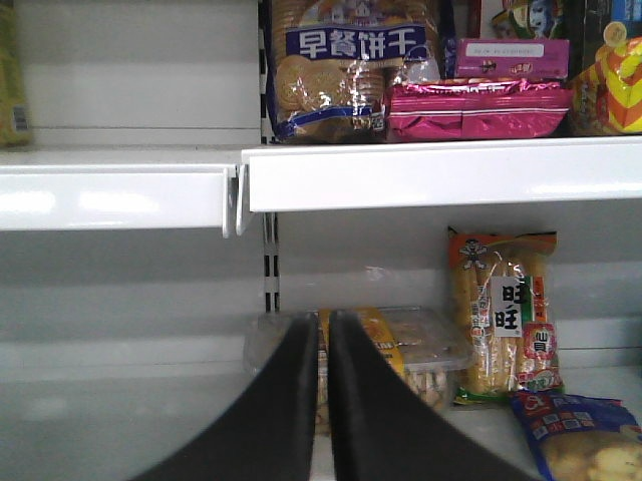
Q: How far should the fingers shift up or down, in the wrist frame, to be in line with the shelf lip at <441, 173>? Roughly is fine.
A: up: 6 mm
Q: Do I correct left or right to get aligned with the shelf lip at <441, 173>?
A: right
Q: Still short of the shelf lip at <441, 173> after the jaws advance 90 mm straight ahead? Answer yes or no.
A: yes
